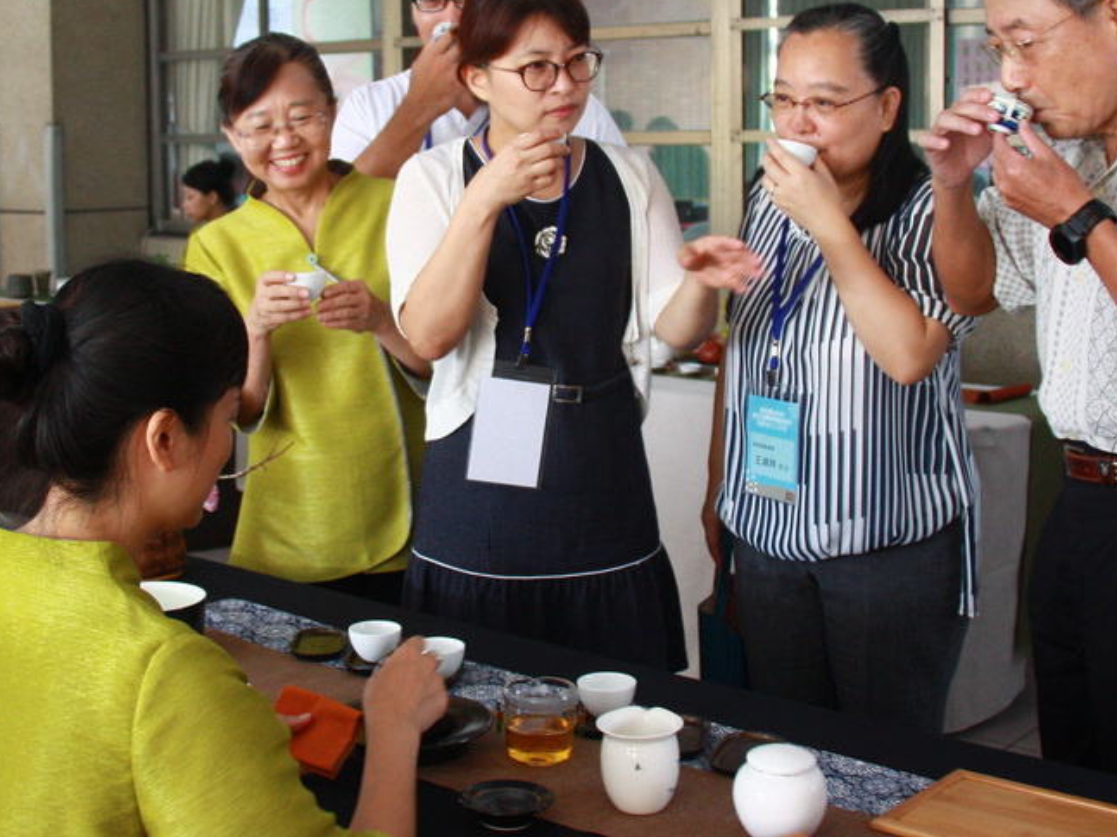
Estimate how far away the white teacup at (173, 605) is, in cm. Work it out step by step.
Edges: (141, 582), (204, 615)
Physical size ≈ 8.6 cm
Size in pixels = sqrt((204 - 141)^2 + (615 - 582)^2) = 71 px
Focal length ≈ 1510 px
Distance from the camera = focal length * physical size / size in pixels = 1510 * 8.6 / 71 = 182.9 cm
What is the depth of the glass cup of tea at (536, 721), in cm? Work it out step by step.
Edges: (540, 677), (540, 766)
Physical size ≈ 9.3 cm
Size in pixels = 766 - 677 = 89 px
Distance from the camera = focal length * physical size / size in pixels = 1510 * 9.3 / 89 = 157.8 cm
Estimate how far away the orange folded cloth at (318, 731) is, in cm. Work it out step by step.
Edges: (274, 702), (358, 736)
Physical size ≈ 9.6 cm
Size in pixels = sqrt((358 - 274)^2 + (736 - 702)^2) = 91 px
Distance from the camera = focal length * physical size / size in pixels = 1510 * 9.6 / 91 = 159.3 cm
